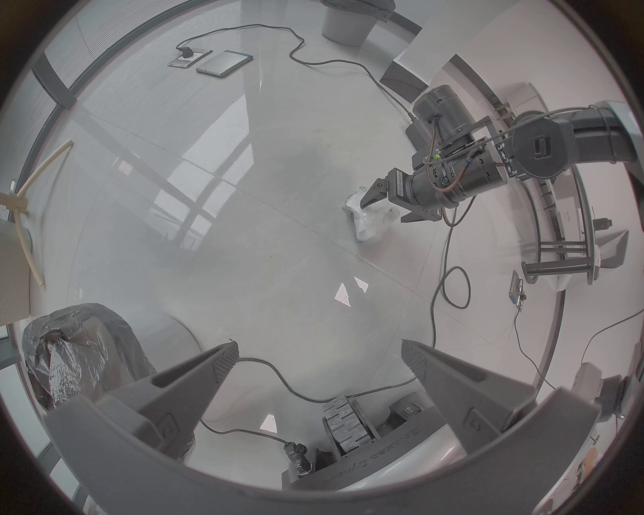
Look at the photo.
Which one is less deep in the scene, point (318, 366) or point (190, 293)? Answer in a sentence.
Looking at point (318, 366) and point (190, 293), what sits nearer the lens is point (190, 293).

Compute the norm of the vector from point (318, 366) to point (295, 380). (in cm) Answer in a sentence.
The actual distance between point (318, 366) and point (295, 380) is close to 5.6 cm.

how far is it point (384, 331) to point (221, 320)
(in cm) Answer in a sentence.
Measured point to point, point (384, 331) and point (221, 320) are 34.1 cm apart.

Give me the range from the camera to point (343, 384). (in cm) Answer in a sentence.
From where the picture was taken, point (343, 384) is about 33.6 cm away.

